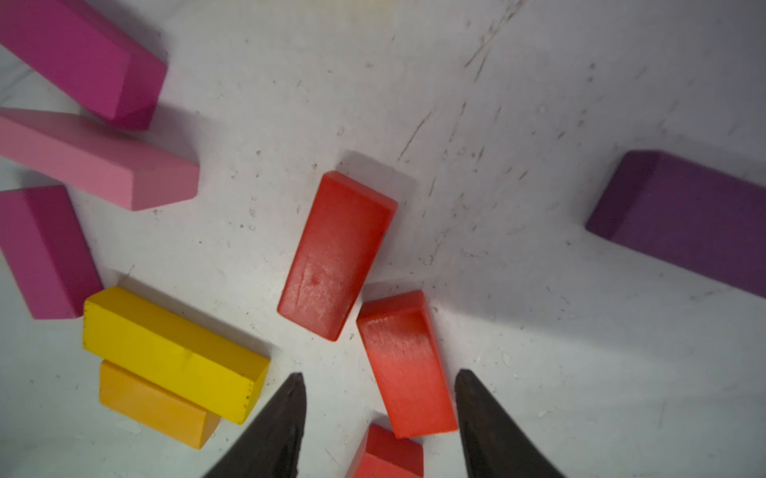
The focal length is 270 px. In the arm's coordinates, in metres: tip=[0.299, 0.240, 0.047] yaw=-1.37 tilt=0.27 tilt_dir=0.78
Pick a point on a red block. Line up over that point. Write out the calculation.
Red block: pixel (403, 365)
Going straight down, the gripper lands at: (386, 353)
Error right in the picture ≈ 0.007 m
Error up in the picture ≈ -0.005 m
Picture right, in the arm's axes = (cos(yaw), sin(yaw)) = (cos(-1.37), sin(-1.37)) = (0.199, -0.980)
Picture up, in the arm's axes = (-sin(yaw), cos(yaw)) = (0.980, 0.199)
Move = error right × picture right + error up × picture up = 0.007 × (0.199, -0.980) + (-0.005) × (0.980, 0.199) = (-0.004, -0.008) m
Target = tip + move = (0.299, 0.240) + (-0.004, -0.008) = (0.295, 0.232) m
Distance to move = √((-0.004)² + (-0.008)²) = 0.009 m
Lined up to begin with (within 0.02 m)? 0.009 < 0.02, so yes
